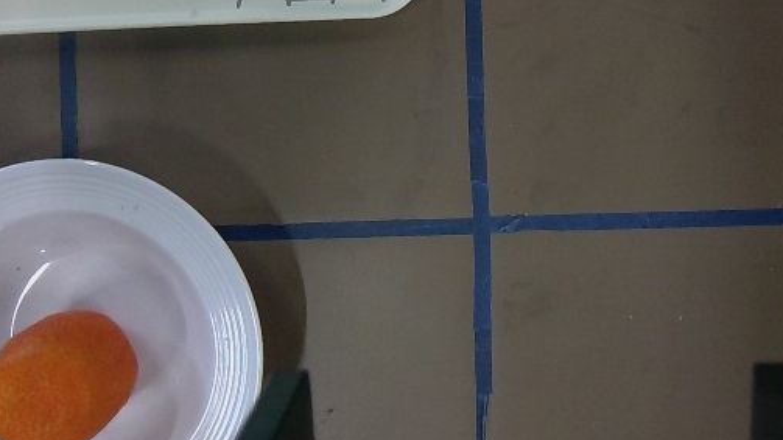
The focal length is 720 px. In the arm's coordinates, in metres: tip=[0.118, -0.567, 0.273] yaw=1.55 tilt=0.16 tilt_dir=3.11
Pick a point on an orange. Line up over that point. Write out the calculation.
Orange: pixel (58, 380)
Where the gripper would land: (495, 242)
Error right in the image: about -0.227 m
Error up in the image: about -0.059 m
Image right, in the arm's axes = (cos(yaw), sin(yaw)) = (cos(1.55), sin(1.55)) = (0.021, 1.000)
Image up, in the arm's axes = (-sin(yaw), cos(yaw)) = (-1.000, 0.021)
Move = error right * image right + error up * image up = -0.227 * (0.021, 1.000) + (-0.059) * (-1.000, 0.021) = (0.054, -0.228) m
New position = tip + move = (0.118, -0.567) + (0.054, -0.228) = (0.172, -0.795) m
Length of the move = sqrt(0.054^2 + (-0.228)^2) = 0.234 m
Already lined up (within 0.02 m)? 0.234 >= 0.02, so no
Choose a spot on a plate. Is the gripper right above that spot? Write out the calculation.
Plate: pixel (229, 294)
Where the gripper would land: (495, 242)
Error right in the image: about -0.152 m
Error up in the image: about -0.023 m
Image right, in the arm's axes = (cos(yaw), sin(yaw)) = (cos(1.55), sin(1.55)) = (0.021, 1.000)
Image up, in the arm's axes = (-sin(yaw), cos(yaw)) = (-1.000, 0.021)
Move = error right * image right + error up * image up = -0.152 * (0.021, 1.000) + (-0.023) * (-1.000, 0.021) = (0.020, -0.152) m
New position = tip + move = (0.118, -0.567) + (0.020, -0.152) = (0.138, -0.719) m
Length of the move = sqrt(0.020^2 + (-0.152)^2) = 0.153 m
Lined up (within 0.02 m)? 0.153 >= 0.02, so no
